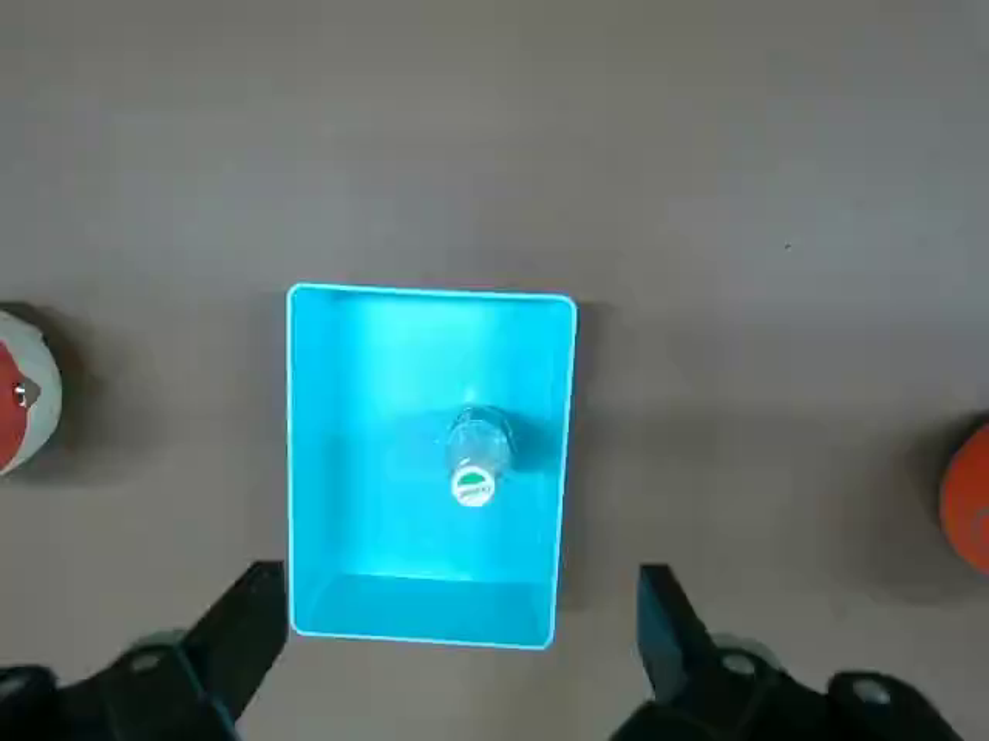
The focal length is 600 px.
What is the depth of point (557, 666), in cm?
65.8
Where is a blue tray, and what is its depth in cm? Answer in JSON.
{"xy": [396, 562], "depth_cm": 64.4}
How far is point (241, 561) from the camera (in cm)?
64.9
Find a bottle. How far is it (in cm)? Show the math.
Pixel: (479, 443)
Endpoints: (447, 456), (512, 456)
Apparent size = 512 - 447 = 65 px
Real size ≈ 5.3 cm
Distance = focal length × real size / apparent size = 600 × 5.3 / 65 = 48.9 cm
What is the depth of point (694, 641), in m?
0.106
